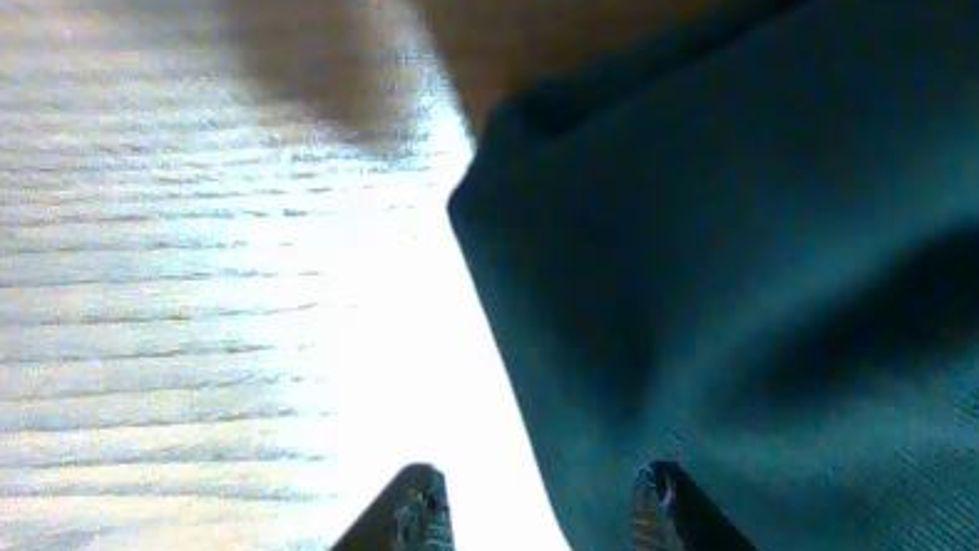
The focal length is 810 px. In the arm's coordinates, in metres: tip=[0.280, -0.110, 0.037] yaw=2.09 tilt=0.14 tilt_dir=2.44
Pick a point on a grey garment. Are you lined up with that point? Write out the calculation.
Grey garment: pixel (898, 239)
Spot straight below the gripper: (501, 306)
Offset right in the image ≈ 0.045 m
Offset up in the image ≈ 0.028 m
Image right, in the arm's axes = (cos(yaw), sin(yaw)) = (cos(2.09), sin(2.09)) = (-0.496, 0.868)
Image up, in the arm's axes = (-sin(yaw), cos(yaw)) = (-0.868, -0.496)
Move = offset right * image right + offset up * image up = 0.045 * (-0.496, 0.868) + 0.028 * (-0.868, -0.496) = (-0.047, 0.025) m
Target = tip + move = (0.280, -0.110) + (-0.047, 0.025) = (0.233, -0.085) m
Length of the move = sqrt((-0.047)^2 + 0.025^2) = 0.053 m
Lined up (within 0.02 m)? 0.053 >= 0.02, so no
